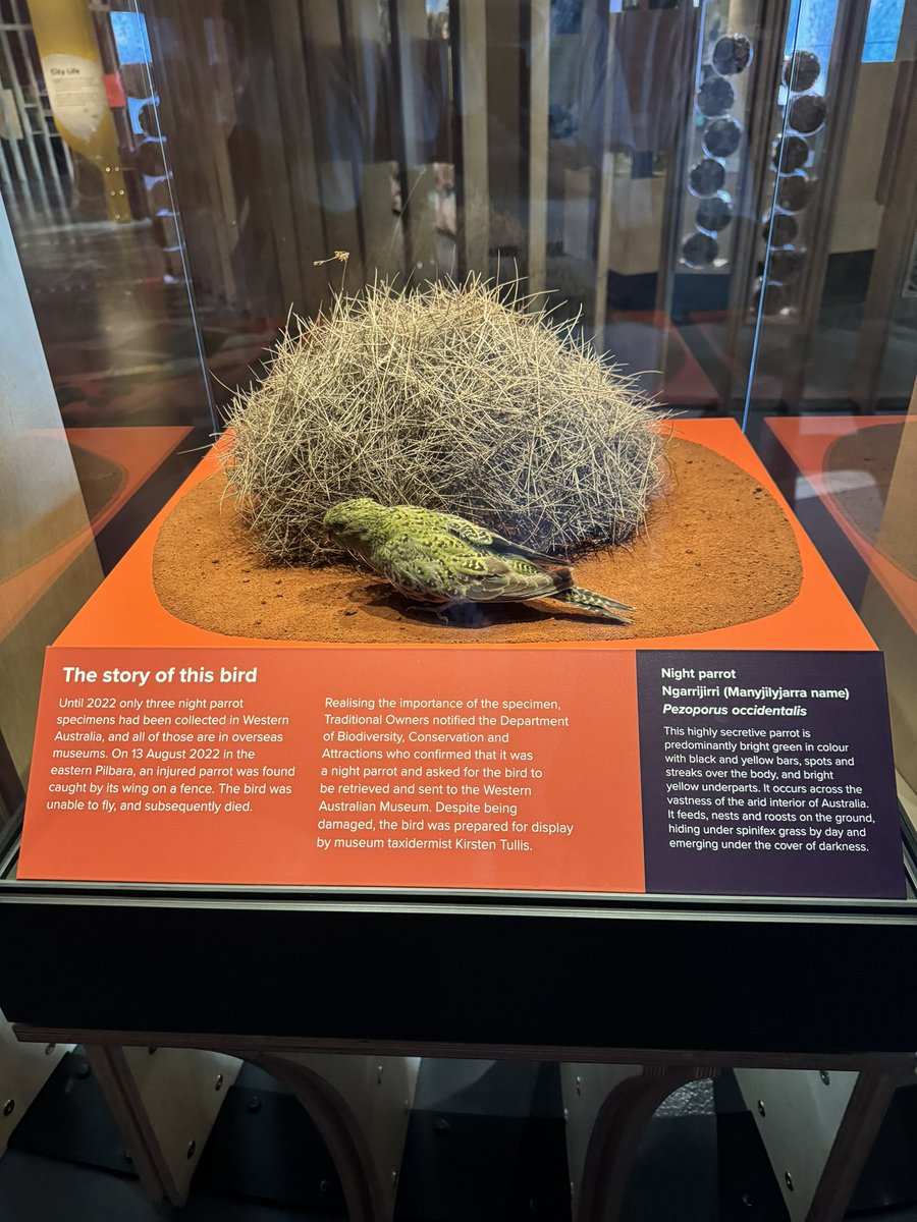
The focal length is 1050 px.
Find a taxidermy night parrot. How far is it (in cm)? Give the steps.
Pixel: (456, 558)
Edge pixels: (324, 519), (630, 610)
Size in pixels = √((630 - 324)² + (610 - 519)²) = 319 px
Actual size ≈ 22.5 cm
Distance from the camera = focal length × actual size / size in pixels = 1050 × 22.5 / 319 = 74.1 cm
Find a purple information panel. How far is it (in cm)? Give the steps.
Pixel: (766, 775)
Edge pixels: (637, 689), (901, 863)
Size in pixels = √((901 - 637)² + (863 - 689)²) = 316 px
Actual size ≈ 18.7 cm
Distance from the camera = focal length × actual size / size in pixels = 1050 × 18.7 / 316 = 62.1 cm
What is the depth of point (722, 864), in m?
0.62
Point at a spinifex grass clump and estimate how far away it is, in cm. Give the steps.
Pixel: (444, 424)
Edge pixels: (231, 413), (656, 435)
Size in pixels = √((656 - 231)² + (435 - 413)²) = 426 px
Actual size ≈ 34.8 cm
Distance from the camera = focal length × actual size / size in pixels = 1050 × 34.8 / 426 = 85.8 cm
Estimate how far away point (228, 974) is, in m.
0.68
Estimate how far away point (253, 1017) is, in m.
0.70
